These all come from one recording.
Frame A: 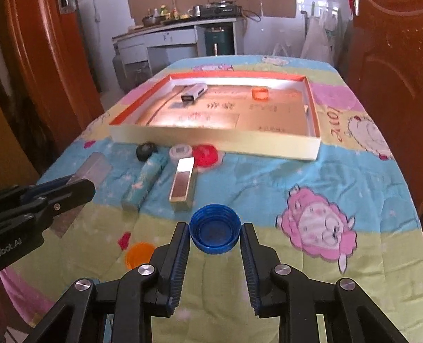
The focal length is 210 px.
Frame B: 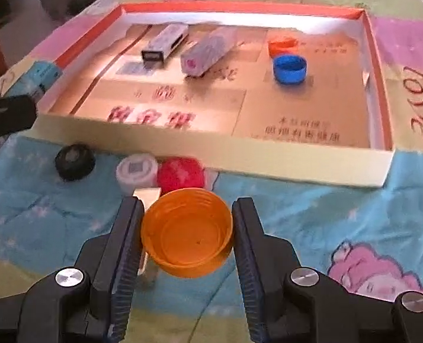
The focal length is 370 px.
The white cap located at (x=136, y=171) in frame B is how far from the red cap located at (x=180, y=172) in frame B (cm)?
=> It's about 3.0cm.
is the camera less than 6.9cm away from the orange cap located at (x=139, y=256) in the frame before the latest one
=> no
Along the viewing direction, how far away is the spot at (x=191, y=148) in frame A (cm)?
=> I'd say 26.3cm.
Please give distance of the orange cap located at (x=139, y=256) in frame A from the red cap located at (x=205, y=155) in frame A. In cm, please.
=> 13.4cm or so.
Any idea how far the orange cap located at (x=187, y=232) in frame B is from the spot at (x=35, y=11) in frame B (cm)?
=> Around 299.9cm.
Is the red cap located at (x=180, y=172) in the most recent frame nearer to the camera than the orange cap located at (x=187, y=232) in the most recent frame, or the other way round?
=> The closer one is the orange cap.
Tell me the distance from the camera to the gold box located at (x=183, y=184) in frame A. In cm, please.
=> Around 21.2cm.
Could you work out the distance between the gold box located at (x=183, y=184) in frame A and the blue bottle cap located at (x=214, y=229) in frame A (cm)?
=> Roughly 9.2cm in a straight line.
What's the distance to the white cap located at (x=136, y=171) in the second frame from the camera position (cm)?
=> Roughly 24.2cm.
